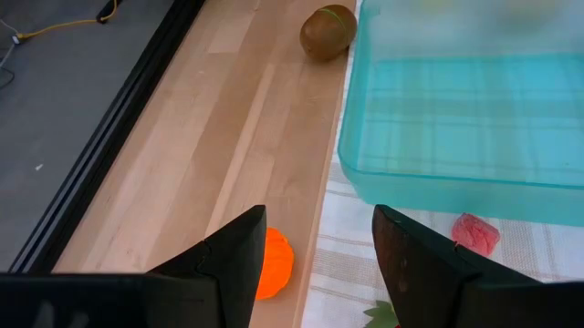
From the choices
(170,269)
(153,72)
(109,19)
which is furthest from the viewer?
(109,19)

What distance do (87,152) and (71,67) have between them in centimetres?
243.0

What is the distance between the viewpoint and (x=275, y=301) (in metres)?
0.217

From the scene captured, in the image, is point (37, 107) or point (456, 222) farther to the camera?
point (37, 107)

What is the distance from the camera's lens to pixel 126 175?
315mm

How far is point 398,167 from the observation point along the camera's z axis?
0.814ft

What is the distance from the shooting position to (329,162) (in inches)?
10.50

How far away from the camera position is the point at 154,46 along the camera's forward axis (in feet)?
1.305

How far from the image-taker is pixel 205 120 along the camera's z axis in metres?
0.330

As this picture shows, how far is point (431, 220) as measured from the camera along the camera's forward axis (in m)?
0.221

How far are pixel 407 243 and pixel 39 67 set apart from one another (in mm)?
3049

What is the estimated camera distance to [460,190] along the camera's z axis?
178 millimetres

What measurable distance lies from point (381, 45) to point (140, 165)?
284mm

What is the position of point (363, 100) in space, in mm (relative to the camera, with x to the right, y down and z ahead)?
(67, -64, 285)

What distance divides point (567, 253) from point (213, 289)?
0.241 m

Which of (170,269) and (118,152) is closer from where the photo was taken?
(170,269)

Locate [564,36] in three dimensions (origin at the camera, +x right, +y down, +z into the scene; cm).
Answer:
(23.9, -11.5, 25.9)

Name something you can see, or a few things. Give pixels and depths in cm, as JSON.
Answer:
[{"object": "strawberry", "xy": [474, 231], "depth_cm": 19.2}, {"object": "brown kiwi", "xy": [328, 30], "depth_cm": 30.0}]
